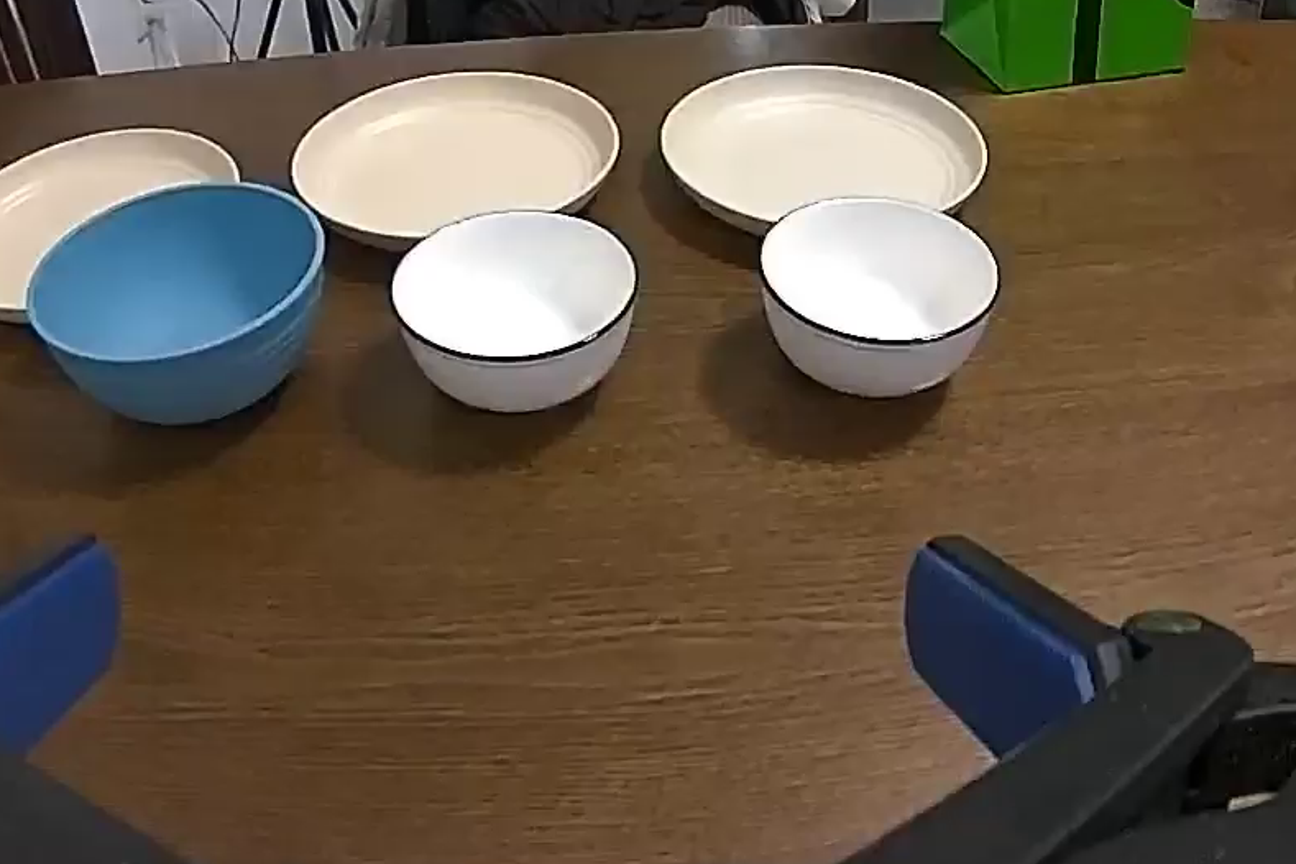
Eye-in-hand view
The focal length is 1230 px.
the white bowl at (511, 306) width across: 4 in
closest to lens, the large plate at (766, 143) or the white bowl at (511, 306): the white bowl
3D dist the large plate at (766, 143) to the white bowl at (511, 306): 9 in
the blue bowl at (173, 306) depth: 25 in
